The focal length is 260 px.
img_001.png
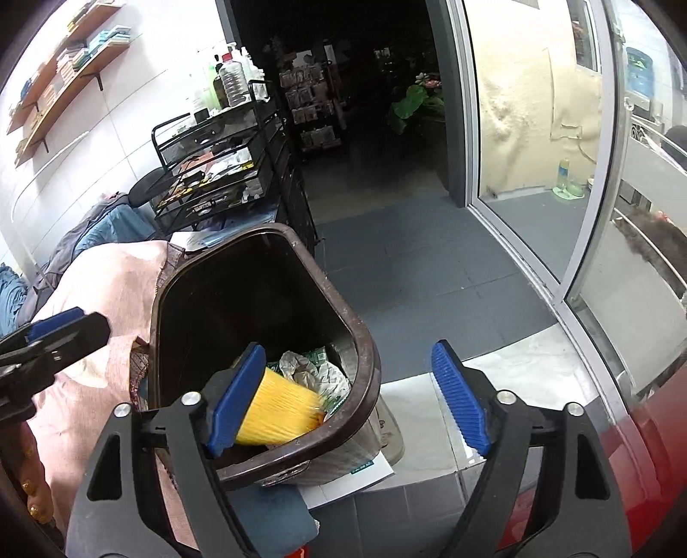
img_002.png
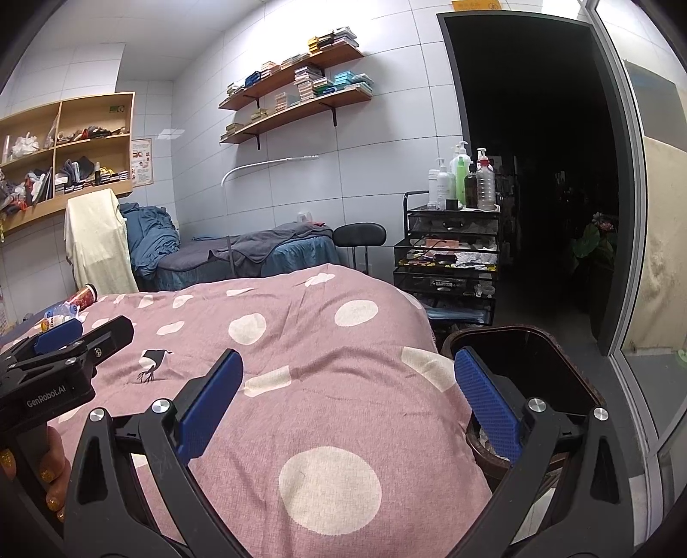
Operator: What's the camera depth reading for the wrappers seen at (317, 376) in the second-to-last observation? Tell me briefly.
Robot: 17.8in from the camera.
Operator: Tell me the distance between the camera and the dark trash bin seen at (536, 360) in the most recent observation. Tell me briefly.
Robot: Depth: 14.8in.
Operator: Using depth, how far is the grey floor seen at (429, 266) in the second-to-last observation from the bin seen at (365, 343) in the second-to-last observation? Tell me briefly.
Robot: About 40.2in, straight-line.
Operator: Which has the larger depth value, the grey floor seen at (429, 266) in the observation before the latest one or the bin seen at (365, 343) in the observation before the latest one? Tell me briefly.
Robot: The grey floor, by depth.
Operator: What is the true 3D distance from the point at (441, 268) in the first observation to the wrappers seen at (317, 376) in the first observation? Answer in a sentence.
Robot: The distance is about 33.1in.
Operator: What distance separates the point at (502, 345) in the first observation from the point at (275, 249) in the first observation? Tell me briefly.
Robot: About 32.2in apart.
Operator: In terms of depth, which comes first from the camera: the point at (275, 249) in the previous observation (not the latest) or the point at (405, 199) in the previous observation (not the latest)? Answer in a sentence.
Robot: The point at (275, 249) in the previous observation (not the latest) is nearer the lens.
